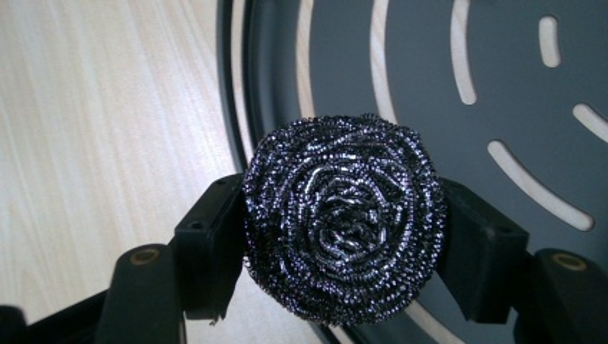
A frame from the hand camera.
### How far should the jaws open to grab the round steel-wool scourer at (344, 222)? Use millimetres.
roughly 49 millimetres

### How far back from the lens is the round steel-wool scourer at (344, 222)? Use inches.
Approximately 2.8 inches.

